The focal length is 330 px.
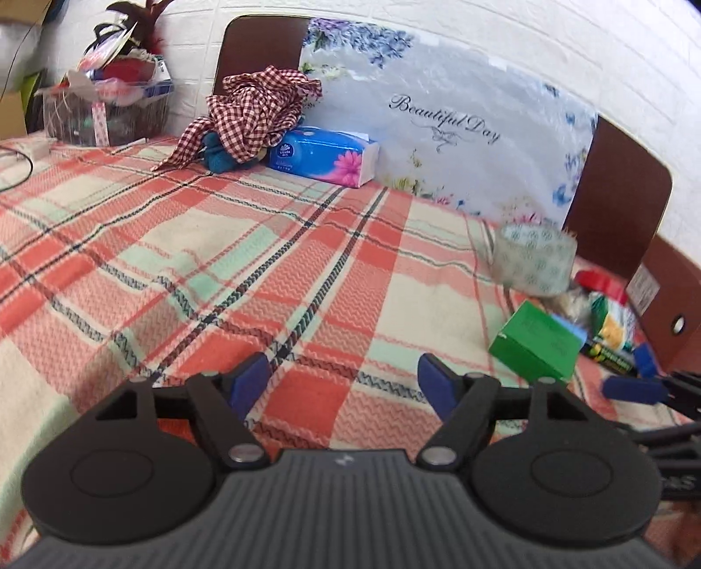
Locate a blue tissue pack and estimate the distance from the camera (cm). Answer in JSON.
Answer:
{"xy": [324, 156], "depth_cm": 39.8}

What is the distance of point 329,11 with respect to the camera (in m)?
0.388

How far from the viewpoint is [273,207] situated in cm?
31.1

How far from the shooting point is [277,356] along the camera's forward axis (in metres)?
0.159

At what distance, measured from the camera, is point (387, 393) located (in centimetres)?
15.4

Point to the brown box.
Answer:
(670, 315)

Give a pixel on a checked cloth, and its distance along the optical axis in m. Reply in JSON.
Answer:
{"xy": [254, 110], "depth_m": 0.343}

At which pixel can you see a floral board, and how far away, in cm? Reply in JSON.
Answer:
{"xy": [443, 131], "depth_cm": 42.6}

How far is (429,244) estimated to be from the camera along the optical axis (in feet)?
1.031

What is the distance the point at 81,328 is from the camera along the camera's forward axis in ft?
0.437

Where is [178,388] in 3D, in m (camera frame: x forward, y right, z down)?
(0.085, -0.049, 0.032)

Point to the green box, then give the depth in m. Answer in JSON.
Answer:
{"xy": [535, 344], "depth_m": 0.180}

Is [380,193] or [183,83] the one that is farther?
[183,83]

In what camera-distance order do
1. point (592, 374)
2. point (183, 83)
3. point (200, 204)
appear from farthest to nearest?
point (183, 83)
point (200, 204)
point (592, 374)

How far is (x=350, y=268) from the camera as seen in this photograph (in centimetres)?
24.8

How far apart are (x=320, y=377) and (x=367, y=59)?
1.476 ft

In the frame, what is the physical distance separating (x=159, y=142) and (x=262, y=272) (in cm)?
41.1

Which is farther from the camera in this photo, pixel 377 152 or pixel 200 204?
pixel 377 152

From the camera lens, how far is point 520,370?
0.595 ft

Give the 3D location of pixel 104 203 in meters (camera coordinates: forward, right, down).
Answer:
(0.248, -0.229, -0.076)

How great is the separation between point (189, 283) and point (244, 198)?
15.7cm

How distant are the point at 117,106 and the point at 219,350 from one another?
493 mm
